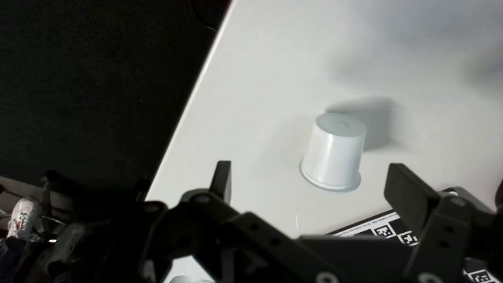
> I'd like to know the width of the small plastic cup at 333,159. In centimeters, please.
It measures about 3.9 cm.
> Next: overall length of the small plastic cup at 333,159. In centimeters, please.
About 6.0 cm.
